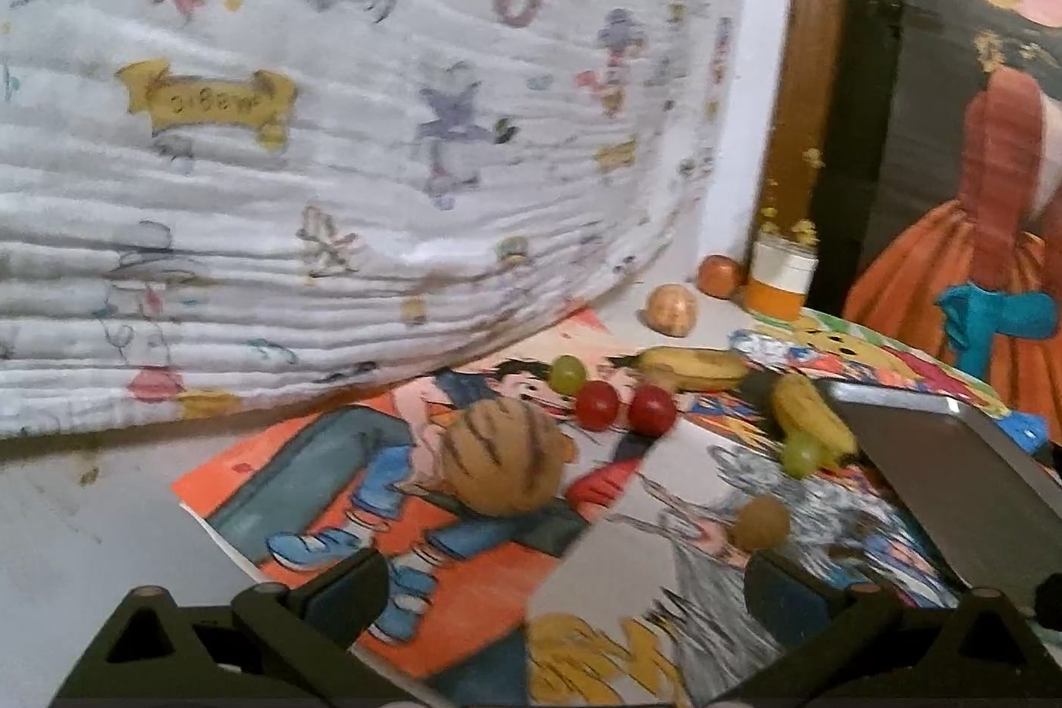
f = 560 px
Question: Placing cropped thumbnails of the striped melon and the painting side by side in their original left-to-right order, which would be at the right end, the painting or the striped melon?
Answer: The painting

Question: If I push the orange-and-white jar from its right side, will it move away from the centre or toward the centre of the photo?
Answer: Toward the centre

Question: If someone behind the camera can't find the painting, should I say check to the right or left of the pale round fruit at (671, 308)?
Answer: Right

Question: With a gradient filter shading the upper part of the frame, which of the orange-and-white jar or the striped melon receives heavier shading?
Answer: The orange-and-white jar

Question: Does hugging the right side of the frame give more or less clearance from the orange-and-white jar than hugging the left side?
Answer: Less

